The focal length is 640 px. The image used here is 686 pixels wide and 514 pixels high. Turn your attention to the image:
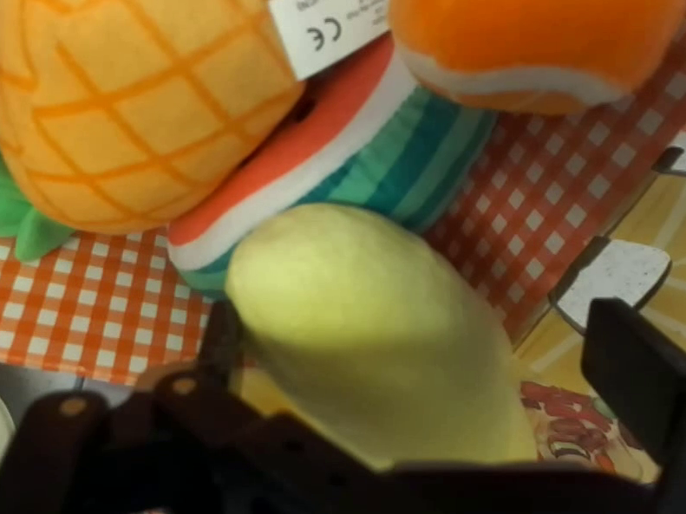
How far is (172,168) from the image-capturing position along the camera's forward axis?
0.496 feet

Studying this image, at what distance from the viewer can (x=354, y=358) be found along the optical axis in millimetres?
138

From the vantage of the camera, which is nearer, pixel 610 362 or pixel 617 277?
pixel 610 362

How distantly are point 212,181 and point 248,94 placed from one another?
1.07 inches

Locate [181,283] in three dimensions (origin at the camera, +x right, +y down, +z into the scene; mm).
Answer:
(-59, 10, 229)

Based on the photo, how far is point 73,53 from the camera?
0.13 m

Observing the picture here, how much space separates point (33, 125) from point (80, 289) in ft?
0.27

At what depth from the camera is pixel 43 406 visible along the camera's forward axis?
10.4 cm

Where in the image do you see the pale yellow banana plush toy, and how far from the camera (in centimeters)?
[370, 311], 13.7 centimeters

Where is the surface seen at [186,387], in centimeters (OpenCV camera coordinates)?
(-2.8, 2.4, 11.3)

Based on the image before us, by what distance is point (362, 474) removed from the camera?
8.7 cm

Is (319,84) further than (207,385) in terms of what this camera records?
Yes

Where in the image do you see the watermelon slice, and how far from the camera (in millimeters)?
(336, 163), 149 millimeters

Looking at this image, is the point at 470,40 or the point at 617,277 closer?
the point at 470,40

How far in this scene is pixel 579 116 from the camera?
18.9 centimetres

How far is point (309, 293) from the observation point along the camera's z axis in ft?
0.45

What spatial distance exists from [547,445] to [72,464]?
0.776ft

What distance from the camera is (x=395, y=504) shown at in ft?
0.26

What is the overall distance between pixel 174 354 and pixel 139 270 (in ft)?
0.12

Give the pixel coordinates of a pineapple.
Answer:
(136, 85)
